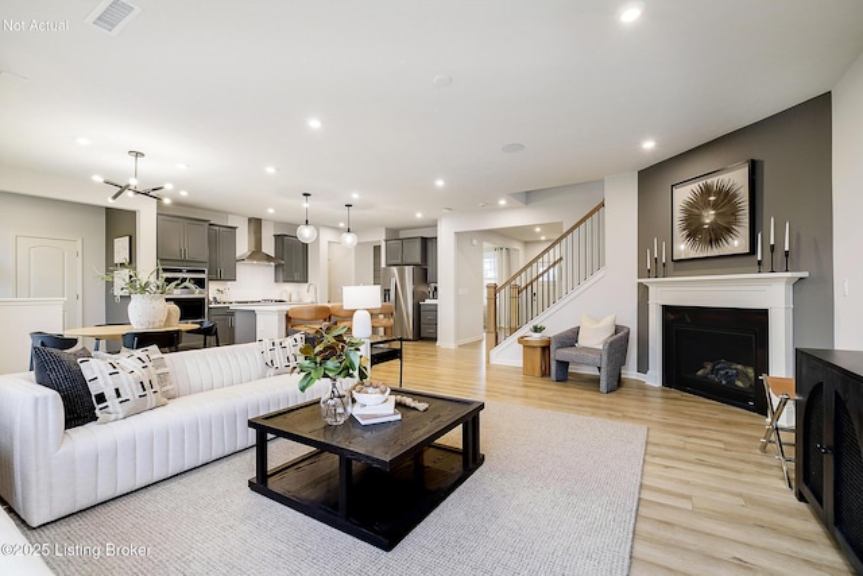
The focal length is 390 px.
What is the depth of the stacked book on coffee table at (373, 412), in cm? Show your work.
Endpoints: (352, 416), (396, 407)
Actual span ~ 24.8 cm
Span in the image = sqrt((396 - 352)**2 + (416 - 407)**2) = 45 px
Depth = focal length * actual span / span in the image = 390 * 24.8 / 45 = 214.9 cm
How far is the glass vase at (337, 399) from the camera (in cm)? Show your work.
Endpoints: (335, 377), (335, 425)
Actual span ~ 26.4 cm
Span in the image = 425 - 377 = 48 px
Depth = focal length * actual span / span in the image = 390 * 26.4 / 48 = 214.5 cm
